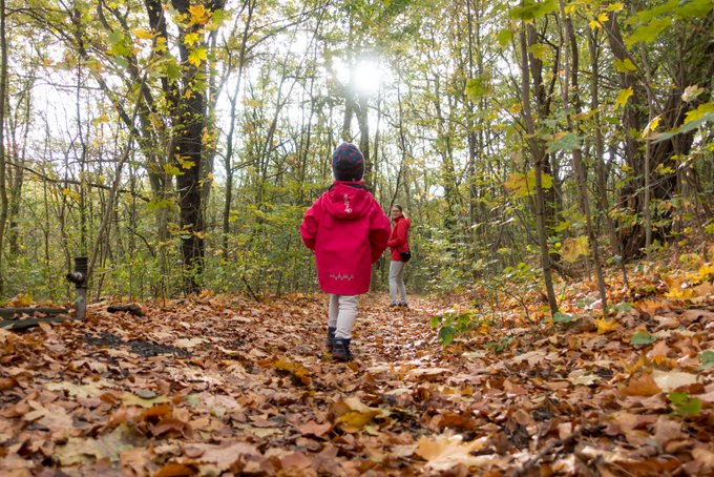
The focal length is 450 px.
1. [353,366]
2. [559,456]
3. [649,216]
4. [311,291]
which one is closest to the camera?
[559,456]

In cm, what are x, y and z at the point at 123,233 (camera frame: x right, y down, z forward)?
(-506, -10, 980)

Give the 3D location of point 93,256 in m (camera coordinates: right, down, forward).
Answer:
(-2.80, 0.20, 4.82)

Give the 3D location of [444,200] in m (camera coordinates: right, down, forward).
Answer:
(2.92, -1.28, 15.09)

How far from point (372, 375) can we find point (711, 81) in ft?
20.4

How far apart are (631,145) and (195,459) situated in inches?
289

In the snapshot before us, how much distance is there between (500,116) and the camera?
452cm

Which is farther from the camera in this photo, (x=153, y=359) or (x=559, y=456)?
(x=153, y=359)

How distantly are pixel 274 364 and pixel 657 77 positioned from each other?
9.17 metres

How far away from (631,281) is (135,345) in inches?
210

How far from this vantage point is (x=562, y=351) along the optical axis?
3246 mm

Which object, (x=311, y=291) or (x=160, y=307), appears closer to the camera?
(x=160, y=307)

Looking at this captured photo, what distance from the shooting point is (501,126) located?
357 centimetres

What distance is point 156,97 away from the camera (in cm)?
639

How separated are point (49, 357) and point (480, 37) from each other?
10.2m

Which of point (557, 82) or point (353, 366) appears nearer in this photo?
point (353, 366)

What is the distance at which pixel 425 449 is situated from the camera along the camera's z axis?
1841mm

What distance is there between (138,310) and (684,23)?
695 cm

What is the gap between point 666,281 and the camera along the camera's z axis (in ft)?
14.3

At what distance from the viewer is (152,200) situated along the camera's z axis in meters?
5.33

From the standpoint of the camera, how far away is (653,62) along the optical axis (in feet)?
23.6

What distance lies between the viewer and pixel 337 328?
4.31 metres

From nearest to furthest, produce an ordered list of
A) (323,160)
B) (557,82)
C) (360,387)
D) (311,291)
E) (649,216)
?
1. (360,387)
2. (649,216)
3. (557,82)
4. (311,291)
5. (323,160)
